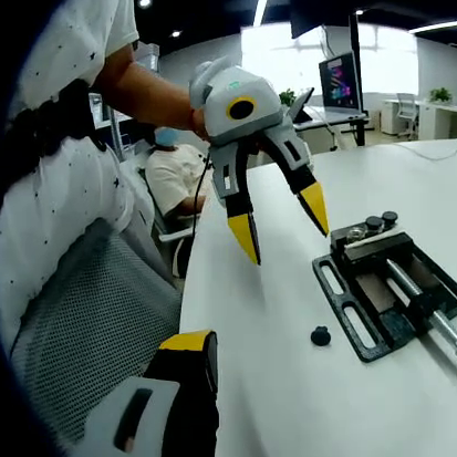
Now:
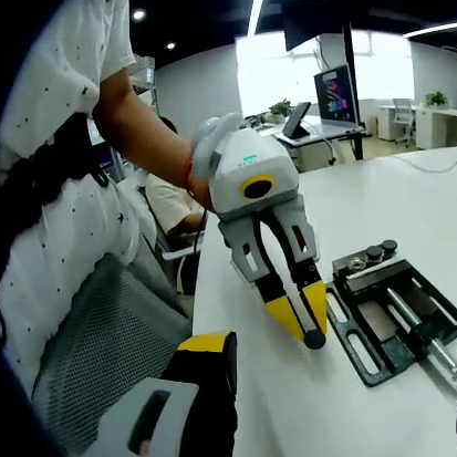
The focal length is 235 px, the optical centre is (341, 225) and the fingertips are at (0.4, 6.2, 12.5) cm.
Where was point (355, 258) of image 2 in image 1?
[354, 228]
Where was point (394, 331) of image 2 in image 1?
[393, 303]
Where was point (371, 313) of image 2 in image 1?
[369, 285]
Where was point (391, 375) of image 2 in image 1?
[389, 350]
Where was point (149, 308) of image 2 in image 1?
[139, 276]
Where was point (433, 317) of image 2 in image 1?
[435, 290]
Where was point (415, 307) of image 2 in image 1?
[416, 278]
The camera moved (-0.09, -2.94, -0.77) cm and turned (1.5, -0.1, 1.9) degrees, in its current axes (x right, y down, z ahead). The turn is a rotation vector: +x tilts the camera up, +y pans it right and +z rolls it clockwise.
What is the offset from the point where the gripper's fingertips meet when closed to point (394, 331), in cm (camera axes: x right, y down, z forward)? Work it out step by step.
Match in image 1: (393, 303)
Lens distortion: too large to triangulate
Depth by eye ≈ 21.4 cm
Right of the camera ≈ 5.3 cm
Down from the camera ≈ 10.6 cm
From the fingertips = (right, down, depth) − fingertips = (5.3, 10.6, 21.4) − (0.4, 6.2, 12.5) = (4.9, 4.4, 8.9) cm
Between the fingers? no
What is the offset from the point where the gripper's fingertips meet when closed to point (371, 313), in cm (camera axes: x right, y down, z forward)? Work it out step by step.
Match in image 1: (369, 285)
Lens distortion: too large to triangulate
Depth by eye ≈ 23.5 cm
Right of the camera ≈ 3.1 cm
Down from the camera ≈ 9.4 cm
From the fingertips = (right, down, depth) − fingertips = (3.1, 9.4, 23.5) − (0.4, 6.2, 12.5) = (2.7, 3.2, 11.0) cm
Between the fingers? no
